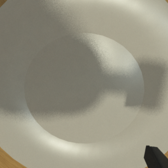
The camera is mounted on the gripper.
Operator: How far is the plate located at (83, 81) from where the picture was taken in centimetres? Answer in a sentence.
Robot: The plate located at (83, 81) has a depth from the camera of 16.7 centimetres.
Operator: How far does the camera sit from point (3, 128) in centimetres? Answer in a sentence.
Robot: Point (3, 128) sits 17.5 centimetres from the camera.
Operator: Estimate the camera's range to point (88, 164). I need it in centimetres. Answer in a sentence.
Robot: The camera depth at point (88, 164) is 19.2 centimetres.
Operator: Which one's further back, point (104, 146) or point (120, 12)? Answer in a sentence.
Robot: Given point (104, 146) and point (120, 12), the farther one from the lens is point (104, 146).
Operator: How far does point (1, 12) lie from the point of view of this shot in centimetres? Answer in a sentence.
Robot: The z-distance from the camera to point (1, 12) is 13.6 centimetres.
Operator: From the plate located at (83, 81), how far is point (88, 164) in centimetres? Answer in a sentence.
Robot: The actual distance between the plate located at (83, 81) and point (88, 164) is close to 9.1 centimetres.
